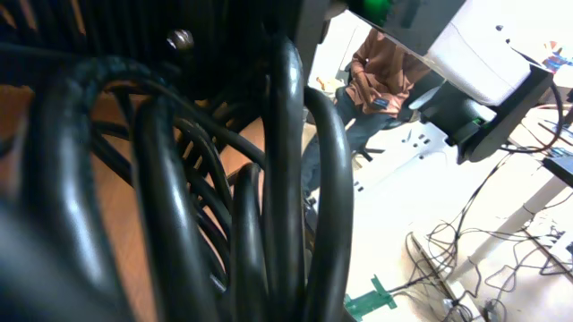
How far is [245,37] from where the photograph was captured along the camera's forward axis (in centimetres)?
10.4

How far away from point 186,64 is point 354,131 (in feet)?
5.45

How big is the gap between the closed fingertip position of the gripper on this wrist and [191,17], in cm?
8.6

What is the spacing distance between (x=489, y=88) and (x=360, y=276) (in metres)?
1.38

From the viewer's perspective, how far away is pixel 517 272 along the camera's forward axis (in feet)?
4.72

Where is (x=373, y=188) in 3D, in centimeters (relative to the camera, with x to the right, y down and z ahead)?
(11.1, 3.4, 37.2)

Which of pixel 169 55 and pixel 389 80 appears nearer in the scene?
pixel 169 55

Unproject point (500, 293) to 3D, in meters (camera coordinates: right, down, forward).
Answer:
(1.119, 0.692, 1.504)

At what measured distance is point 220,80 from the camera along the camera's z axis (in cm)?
11.1

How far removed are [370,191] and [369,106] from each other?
1.35 metres

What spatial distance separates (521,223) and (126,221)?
141.8 cm

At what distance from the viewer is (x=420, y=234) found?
1.73 m

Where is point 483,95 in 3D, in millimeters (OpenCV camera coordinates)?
(212, -72, 312)

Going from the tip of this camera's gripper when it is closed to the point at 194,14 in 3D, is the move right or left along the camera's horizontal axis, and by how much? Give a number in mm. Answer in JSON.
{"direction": "left", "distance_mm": 29}

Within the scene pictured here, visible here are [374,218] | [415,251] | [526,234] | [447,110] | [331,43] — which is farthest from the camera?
[331,43]

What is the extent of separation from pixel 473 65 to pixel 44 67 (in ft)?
1.04

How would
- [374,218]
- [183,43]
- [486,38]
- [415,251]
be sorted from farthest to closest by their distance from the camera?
1. [374,218]
2. [415,251]
3. [486,38]
4. [183,43]

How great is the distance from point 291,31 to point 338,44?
2.54 m

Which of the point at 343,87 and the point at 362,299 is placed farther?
the point at 343,87

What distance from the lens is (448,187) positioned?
2.15 metres

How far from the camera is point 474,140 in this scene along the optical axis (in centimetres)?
35.0

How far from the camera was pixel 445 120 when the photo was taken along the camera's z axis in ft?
1.21

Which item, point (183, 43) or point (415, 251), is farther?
point (415, 251)

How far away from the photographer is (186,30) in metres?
0.10

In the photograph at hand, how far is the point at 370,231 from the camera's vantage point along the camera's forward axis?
173.6cm

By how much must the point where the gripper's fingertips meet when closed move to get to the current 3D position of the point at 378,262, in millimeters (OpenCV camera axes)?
(499, 518, 1486)

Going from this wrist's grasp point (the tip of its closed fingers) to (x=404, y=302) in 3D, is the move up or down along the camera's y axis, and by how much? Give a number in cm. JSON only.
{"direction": "down", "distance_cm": 66.4}
